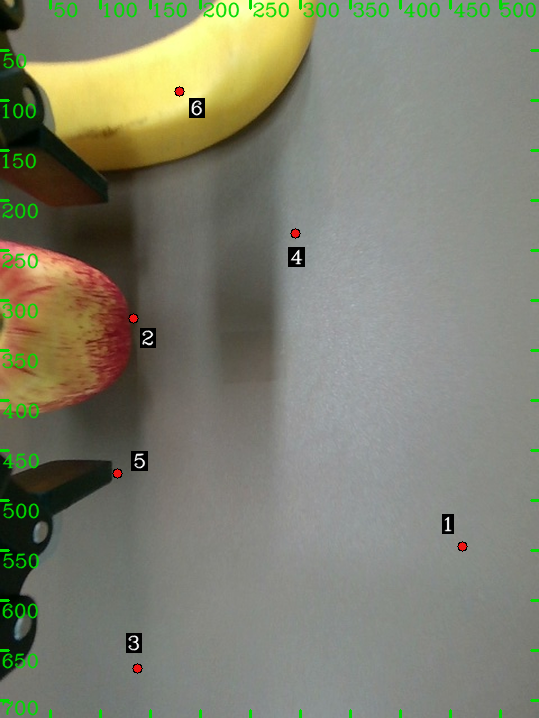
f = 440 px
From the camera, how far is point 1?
19.7 centimetres
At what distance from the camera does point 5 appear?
21.1 centimetres
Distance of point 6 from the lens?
16.8 centimetres
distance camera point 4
19.7 centimetres
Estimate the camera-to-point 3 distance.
21.5 centimetres
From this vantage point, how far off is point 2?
20.7 centimetres
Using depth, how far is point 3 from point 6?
26.4 centimetres
